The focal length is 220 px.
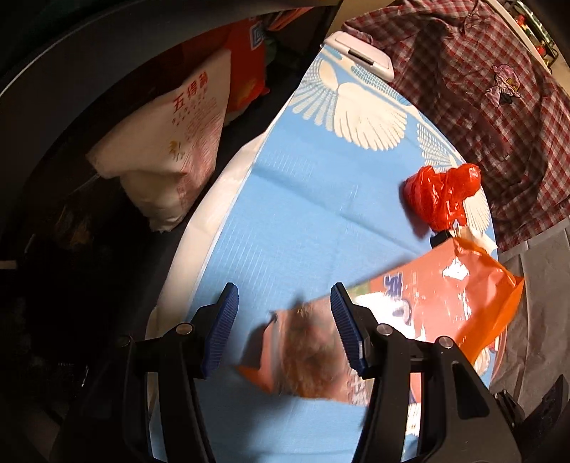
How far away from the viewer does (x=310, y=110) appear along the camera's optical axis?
24.1cm

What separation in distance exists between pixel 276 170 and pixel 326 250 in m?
0.08

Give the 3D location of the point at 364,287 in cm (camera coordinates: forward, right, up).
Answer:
(15.3, 5.9, -4.1)

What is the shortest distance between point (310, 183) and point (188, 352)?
0.17m

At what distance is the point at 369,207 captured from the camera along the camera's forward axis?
0.688ft

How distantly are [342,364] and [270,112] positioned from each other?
22.77 inches

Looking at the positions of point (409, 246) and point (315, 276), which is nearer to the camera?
point (315, 276)

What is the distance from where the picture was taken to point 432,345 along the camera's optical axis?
0.219 ft

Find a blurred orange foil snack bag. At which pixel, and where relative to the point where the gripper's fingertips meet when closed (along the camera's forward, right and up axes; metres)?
(427, 306), offset (0.023, 0.124, -0.030)

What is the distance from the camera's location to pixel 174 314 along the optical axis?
13.2 cm

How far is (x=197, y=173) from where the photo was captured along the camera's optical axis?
0.30 meters

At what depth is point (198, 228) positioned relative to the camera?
0.523 ft

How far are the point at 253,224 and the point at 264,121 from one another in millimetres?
444

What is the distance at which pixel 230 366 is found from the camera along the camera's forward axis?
0.418ft

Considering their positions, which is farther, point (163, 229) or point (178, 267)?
point (163, 229)

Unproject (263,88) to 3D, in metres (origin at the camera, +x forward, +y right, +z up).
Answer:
(0.440, -0.053, 0.341)

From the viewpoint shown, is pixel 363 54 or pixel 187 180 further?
pixel 363 54

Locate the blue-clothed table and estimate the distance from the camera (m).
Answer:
[303, 199], 0.188 m

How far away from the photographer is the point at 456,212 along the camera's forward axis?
17.8 cm
